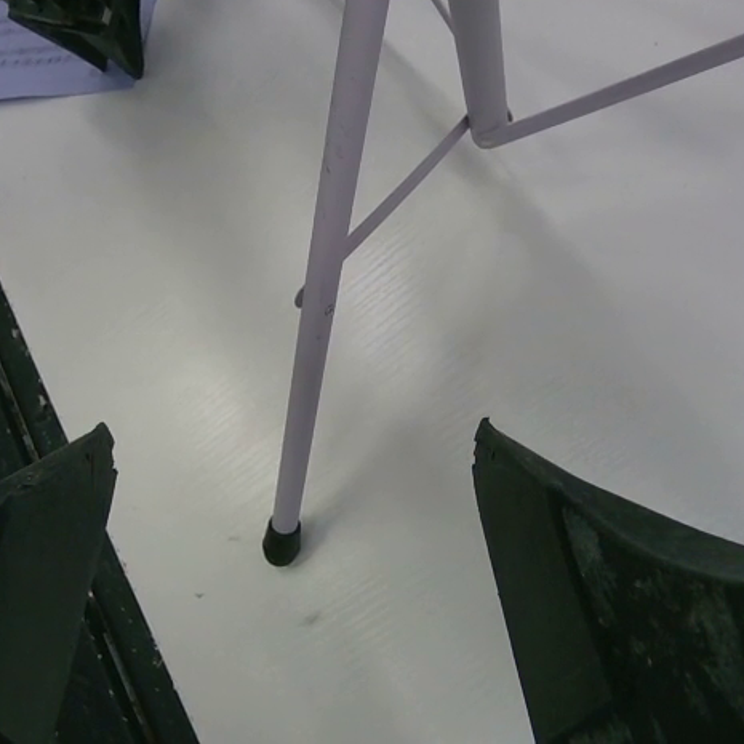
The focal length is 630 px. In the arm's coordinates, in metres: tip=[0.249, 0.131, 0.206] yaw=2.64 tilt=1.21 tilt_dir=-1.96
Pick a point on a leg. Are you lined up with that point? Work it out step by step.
Leg: at (471, 48)
Going straight down, the gripper lands at: (419, 515)
Offset right in the image: about 0.052 m
Offset up in the image: about 0.179 m
Image right, in the arm's axes = (cos(yaw), sin(yaw)) = (cos(2.64), sin(2.64)) = (-0.877, 0.481)
Image up, in the arm's axes = (-sin(yaw), cos(yaw)) = (-0.481, -0.877)
Move = offset right * image right + offset up * image up = 0.052 * (-0.877, 0.481) + 0.179 * (-0.481, -0.877) = (-0.132, -0.132) m
Target = tip + move = (0.249, 0.131) + (-0.132, -0.132) = (0.117, -0.001) m
Distance to move = sqrt((-0.132)^2 + (-0.132)^2) = 0.187 m
Lined up (within 0.02 m)? 0.187 >= 0.02, so no
